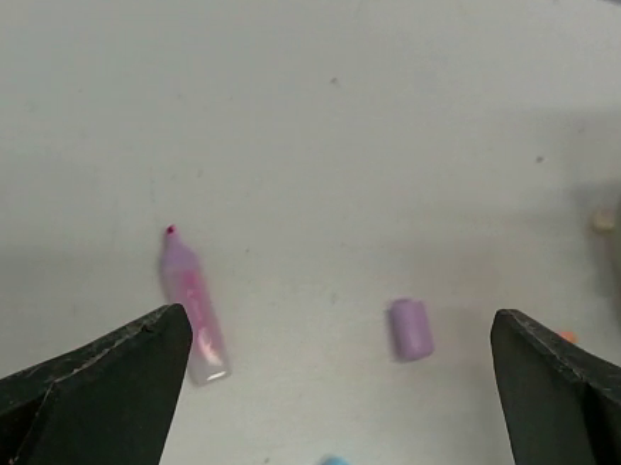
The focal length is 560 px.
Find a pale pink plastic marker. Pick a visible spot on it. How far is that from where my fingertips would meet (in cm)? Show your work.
Where the fingertips would meet: at (337, 320), depth: about 14.9 cm
Pale pink plastic marker: at (180, 270), depth: about 35.2 cm
Ahead = object depth - fingertip depth = 35.2 - 14.9 = 20.3 cm
Right of the fingertips: about -10.7 cm
Down from the fingertips: about -0.9 cm
Distance = sqrt(ahead^2 + right^2 + down^2) = sqrt(20.3^2 + (-10.7)^2 + (-0.9)^2) = 23.0 cm
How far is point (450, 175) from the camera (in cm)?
47.3
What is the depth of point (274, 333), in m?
0.375
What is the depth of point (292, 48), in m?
0.446
